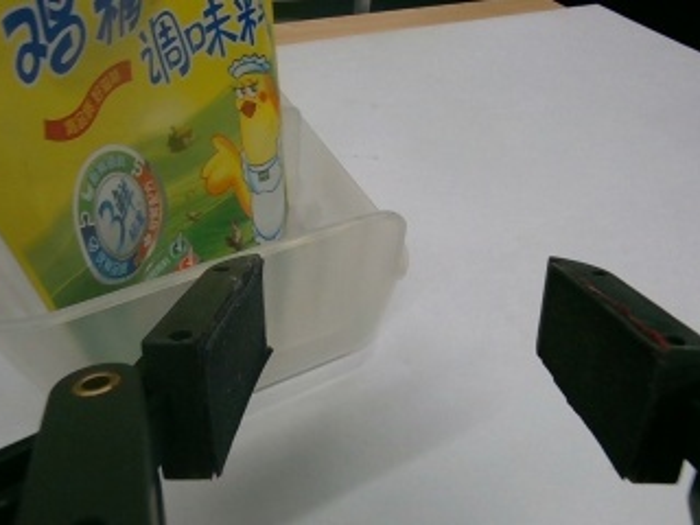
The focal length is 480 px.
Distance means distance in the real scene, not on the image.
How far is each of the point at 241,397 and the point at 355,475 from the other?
0.374 ft

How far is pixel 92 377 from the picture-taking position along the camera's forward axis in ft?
0.224

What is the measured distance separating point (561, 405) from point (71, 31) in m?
0.225

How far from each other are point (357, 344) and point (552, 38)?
457mm

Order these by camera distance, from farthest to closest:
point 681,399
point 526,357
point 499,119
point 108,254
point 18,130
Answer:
point 499,119, point 526,357, point 108,254, point 18,130, point 681,399

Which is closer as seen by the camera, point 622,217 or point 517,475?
point 517,475

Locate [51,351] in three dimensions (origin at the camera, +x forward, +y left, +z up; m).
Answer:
(0.131, 0.082, -0.024)

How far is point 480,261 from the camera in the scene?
0.877 feet

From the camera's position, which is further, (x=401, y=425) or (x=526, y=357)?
(x=526, y=357)

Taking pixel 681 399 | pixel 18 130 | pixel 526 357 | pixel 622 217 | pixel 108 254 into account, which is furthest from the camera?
pixel 622 217

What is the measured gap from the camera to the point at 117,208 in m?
0.148

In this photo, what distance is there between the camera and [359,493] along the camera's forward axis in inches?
7.03

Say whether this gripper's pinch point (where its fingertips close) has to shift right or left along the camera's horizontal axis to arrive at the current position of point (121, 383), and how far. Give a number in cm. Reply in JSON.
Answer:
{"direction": "left", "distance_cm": 4.3}

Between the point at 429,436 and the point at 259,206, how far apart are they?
119 mm

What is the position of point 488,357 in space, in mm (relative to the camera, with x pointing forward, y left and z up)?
(225, -66, -45)

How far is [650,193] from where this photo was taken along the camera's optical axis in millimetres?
328

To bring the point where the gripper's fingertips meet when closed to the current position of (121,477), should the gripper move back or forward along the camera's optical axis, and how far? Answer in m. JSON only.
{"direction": "back", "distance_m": 0.062}

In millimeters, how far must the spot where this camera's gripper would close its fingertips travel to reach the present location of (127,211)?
94

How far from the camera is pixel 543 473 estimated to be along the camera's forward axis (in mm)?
189

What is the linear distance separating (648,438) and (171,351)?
7.2 cm

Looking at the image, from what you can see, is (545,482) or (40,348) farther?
(545,482)

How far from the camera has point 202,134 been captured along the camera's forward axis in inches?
6.72

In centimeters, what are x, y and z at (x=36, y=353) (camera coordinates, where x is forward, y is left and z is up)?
(13.1, 8.6, -2.5)

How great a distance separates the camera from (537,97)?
411mm

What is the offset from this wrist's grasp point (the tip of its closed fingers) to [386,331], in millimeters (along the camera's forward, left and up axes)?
(117, -6, -26)

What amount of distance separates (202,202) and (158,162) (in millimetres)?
22

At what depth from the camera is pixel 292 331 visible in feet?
0.601
